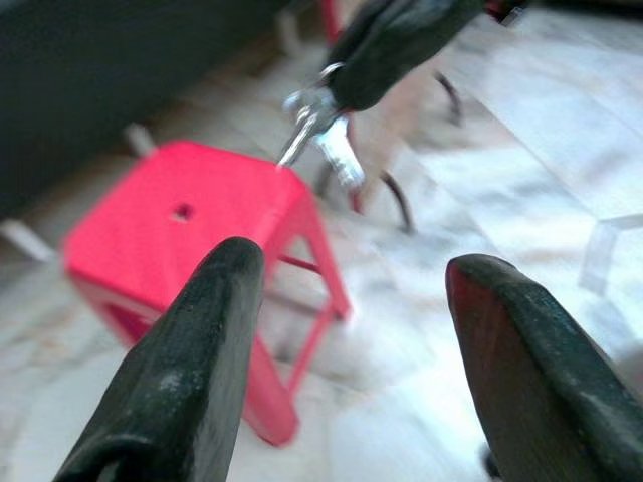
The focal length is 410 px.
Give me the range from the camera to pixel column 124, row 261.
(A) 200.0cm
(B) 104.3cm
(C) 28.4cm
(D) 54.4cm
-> D
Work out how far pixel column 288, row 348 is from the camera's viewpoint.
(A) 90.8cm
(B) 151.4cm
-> A
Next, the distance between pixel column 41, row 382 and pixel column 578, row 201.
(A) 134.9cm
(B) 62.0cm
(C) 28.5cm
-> A
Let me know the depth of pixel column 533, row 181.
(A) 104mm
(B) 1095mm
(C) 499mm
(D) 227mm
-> B
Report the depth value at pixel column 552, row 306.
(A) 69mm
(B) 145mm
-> A
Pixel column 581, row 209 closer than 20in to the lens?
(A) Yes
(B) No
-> B
